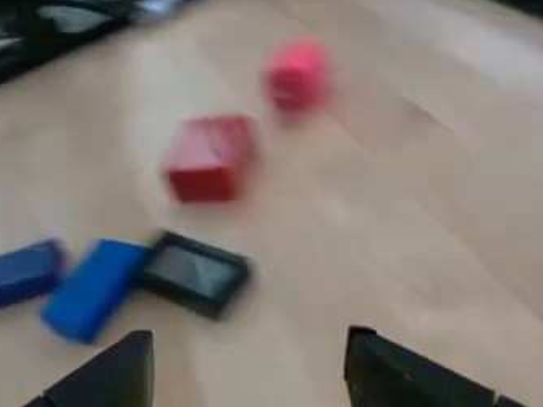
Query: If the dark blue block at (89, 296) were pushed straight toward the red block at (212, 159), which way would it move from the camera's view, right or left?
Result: right
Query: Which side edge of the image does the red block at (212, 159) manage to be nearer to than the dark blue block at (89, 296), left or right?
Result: right
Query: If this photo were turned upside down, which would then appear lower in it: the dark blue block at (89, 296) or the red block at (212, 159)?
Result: the red block
